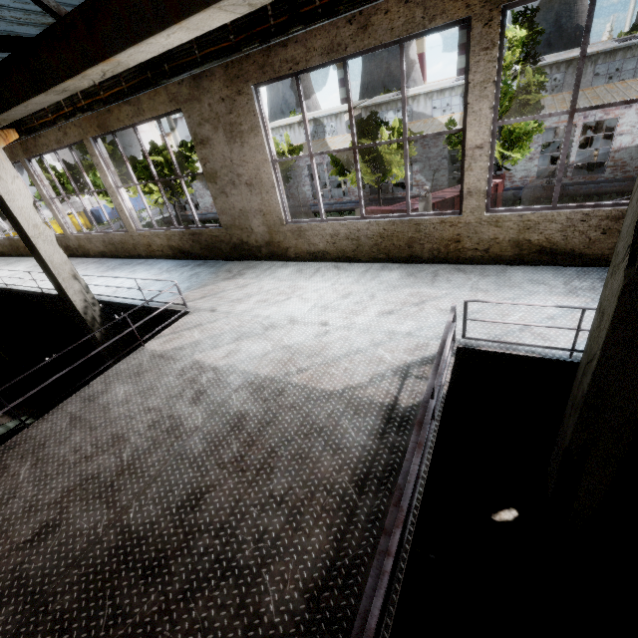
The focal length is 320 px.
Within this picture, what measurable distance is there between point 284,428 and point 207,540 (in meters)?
1.20

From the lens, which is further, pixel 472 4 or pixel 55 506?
pixel 472 4

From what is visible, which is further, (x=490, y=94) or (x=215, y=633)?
(x=490, y=94)

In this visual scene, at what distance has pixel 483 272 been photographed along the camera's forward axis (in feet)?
18.4

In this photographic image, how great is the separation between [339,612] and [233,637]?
714 mm

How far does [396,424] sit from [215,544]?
1925mm

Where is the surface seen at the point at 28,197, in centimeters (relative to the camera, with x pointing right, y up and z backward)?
(-603, 252, -662)

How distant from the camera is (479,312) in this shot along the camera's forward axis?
4.63 m

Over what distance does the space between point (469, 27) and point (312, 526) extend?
6.25 metres

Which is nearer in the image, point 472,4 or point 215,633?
point 215,633

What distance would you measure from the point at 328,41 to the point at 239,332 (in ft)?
16.0

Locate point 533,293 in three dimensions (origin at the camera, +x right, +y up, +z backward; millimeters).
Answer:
(3217, 381, -4777)

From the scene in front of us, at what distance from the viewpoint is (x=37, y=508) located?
321 cm

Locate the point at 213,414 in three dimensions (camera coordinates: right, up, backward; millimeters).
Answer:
(-1280, -1159, -3883)

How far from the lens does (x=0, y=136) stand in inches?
243

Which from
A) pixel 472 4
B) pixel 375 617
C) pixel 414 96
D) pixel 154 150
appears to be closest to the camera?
pixel 375 617

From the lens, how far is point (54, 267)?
7133 mm

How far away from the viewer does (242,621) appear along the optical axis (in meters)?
2.16

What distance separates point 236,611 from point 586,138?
40.4m

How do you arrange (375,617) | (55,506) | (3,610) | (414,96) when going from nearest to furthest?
(375,617) → (3,610) → (55,506) → (414,96)

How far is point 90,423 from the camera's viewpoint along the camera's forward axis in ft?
13.7

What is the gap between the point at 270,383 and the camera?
4.17 metres

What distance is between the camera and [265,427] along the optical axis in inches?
140
